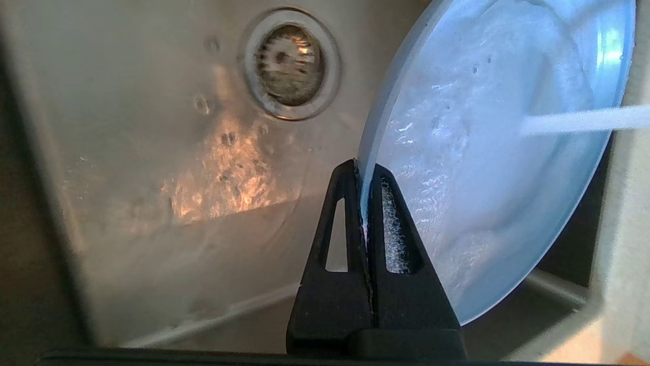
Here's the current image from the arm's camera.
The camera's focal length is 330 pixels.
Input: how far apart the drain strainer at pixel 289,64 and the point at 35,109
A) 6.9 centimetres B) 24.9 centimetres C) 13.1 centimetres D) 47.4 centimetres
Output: B
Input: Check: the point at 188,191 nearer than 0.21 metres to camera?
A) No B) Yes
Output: A
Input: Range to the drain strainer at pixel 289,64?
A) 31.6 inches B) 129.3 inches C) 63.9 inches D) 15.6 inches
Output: D
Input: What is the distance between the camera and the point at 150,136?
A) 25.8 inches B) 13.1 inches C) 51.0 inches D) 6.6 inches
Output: B
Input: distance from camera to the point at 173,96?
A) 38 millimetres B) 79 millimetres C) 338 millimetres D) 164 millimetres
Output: C
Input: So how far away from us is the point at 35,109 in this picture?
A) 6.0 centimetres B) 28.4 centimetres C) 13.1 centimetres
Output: B
